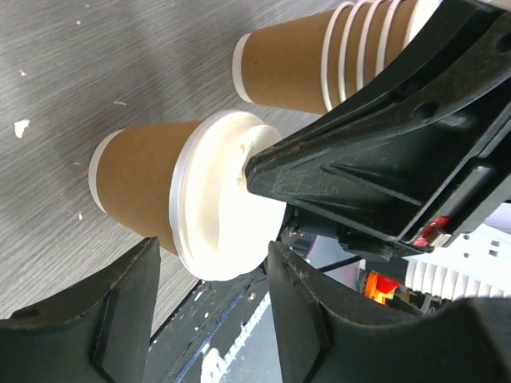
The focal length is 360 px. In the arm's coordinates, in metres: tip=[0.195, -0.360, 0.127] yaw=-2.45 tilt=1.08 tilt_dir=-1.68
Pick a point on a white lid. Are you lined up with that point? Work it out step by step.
White lid: pixel (224, 220)
Where the gripper would land if it went straight down: (174, 235)
Gap right in the picture ~ 0.019 m
Gap up in the picture ~ 0.005 m
Picture right, in the arm's axes = (cos(yaw), sin(yaw)) = (cos(-2.45), sin(-2.45)) = (-0.770, -0.638)
Picture up, in the arm's axes = (-sin(yaw), cos(yaw)) = (0.638, -0.770)
Move = gap right * picture right + gap up * picture up = 0.019 * (-0.770, -0.638) + 0.005 * (0.638, -0.770) = (-0.011, -0.016) m
Target = tip + move = (0.195, -0.360) + (-0.011, -0.016) = (0.184, -0.376) m
Distance to move = sqrt((-0.011)**2 + (-0.016)**2) = 0.019 m
Lined up (within 0.02 m)? 0.019 < 0.02, so yes
